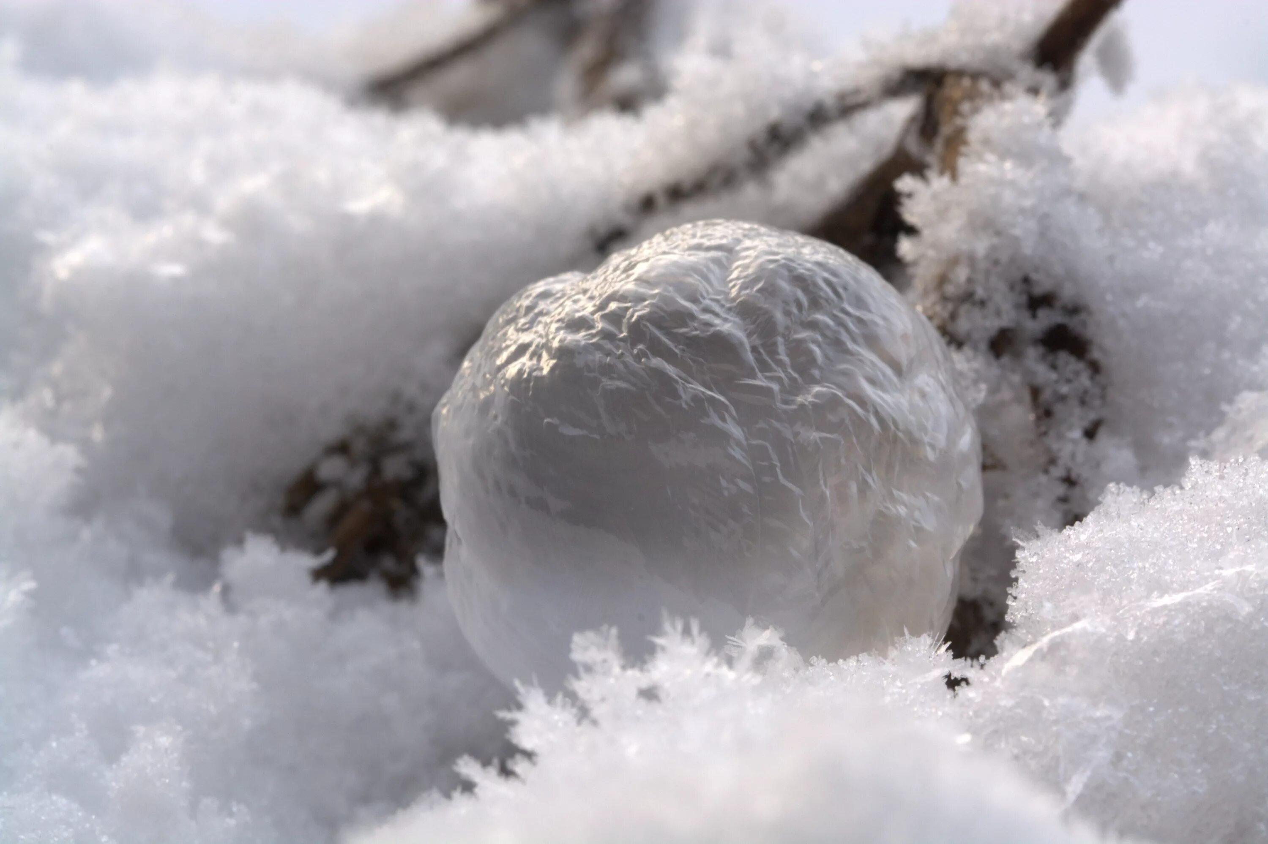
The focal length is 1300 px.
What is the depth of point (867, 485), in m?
0.08
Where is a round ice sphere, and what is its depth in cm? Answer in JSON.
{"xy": [706, 456], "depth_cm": 8.0}
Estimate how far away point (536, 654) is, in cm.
8.4
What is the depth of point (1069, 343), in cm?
10.6
